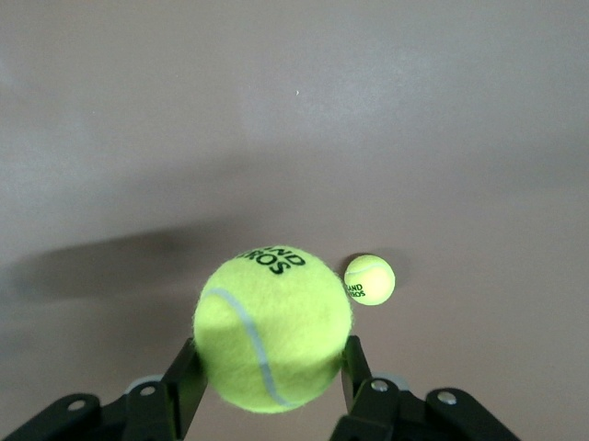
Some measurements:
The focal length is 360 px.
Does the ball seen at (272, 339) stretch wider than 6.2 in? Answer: no
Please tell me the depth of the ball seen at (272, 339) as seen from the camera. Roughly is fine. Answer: 13 cm
